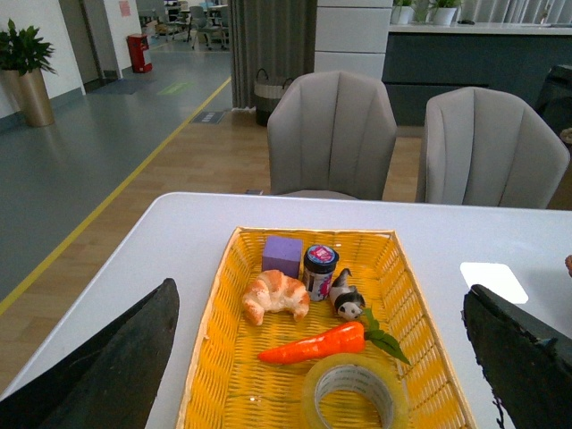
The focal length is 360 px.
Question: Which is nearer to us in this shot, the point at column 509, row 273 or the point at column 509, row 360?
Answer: point at column 509, row 360

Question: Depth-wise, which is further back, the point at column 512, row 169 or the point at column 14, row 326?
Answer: point at column 14, row 326

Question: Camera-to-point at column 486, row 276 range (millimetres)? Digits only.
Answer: 618

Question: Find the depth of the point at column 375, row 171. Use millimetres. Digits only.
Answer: 1174

